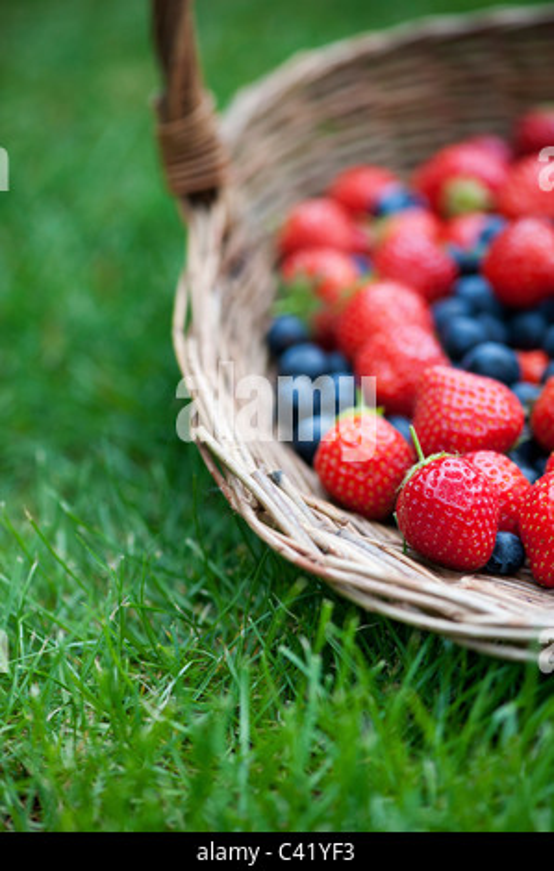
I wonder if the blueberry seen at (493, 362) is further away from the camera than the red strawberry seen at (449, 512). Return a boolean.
True
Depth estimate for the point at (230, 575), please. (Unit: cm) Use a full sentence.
The point at (230, 575) appears at a camera distance of 40.3 cm.
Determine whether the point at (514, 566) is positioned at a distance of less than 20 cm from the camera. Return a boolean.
False
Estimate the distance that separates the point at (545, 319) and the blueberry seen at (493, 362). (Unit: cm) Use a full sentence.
Going straight from the point at (545, 319) to the blueberry seen at (493, 362) covers 4.6 cm.
